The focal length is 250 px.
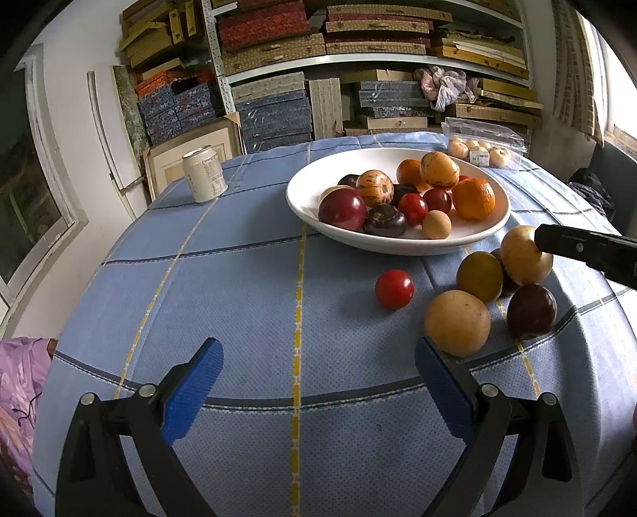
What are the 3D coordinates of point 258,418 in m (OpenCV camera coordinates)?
(-0.037, 0.088, 0.124)

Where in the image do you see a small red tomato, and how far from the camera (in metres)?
[394,289], 0.156 metres

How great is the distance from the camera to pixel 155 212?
38.5cm

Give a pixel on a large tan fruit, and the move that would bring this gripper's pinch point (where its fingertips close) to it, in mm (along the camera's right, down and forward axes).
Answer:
[457, 322], offset (78, -5, -9)

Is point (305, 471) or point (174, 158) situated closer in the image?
point (305, 471)

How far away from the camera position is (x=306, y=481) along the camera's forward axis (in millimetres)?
93

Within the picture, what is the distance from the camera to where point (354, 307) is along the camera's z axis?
17.6 centimetres

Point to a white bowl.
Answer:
(303,199)

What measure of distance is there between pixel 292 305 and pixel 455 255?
0.492ft

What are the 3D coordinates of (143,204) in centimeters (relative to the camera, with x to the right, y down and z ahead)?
(-109.3, -41.0, 118.7)

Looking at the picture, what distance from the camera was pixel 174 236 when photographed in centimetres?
30.2

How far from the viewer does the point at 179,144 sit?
107.7 cm

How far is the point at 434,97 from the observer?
0.928 m

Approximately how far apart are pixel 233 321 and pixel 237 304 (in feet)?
0.055

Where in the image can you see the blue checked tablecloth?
[239,278]

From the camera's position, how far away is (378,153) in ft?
1.121

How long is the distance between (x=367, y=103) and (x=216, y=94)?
32.94 inches

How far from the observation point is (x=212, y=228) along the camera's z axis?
0.297m

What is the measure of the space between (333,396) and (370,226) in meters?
0.136

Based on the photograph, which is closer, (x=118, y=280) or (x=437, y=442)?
(x=437, y=442)

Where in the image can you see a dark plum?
[530,312]

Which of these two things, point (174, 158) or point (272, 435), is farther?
point (174, 158)

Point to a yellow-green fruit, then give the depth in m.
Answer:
(479, 277), 0.143 m
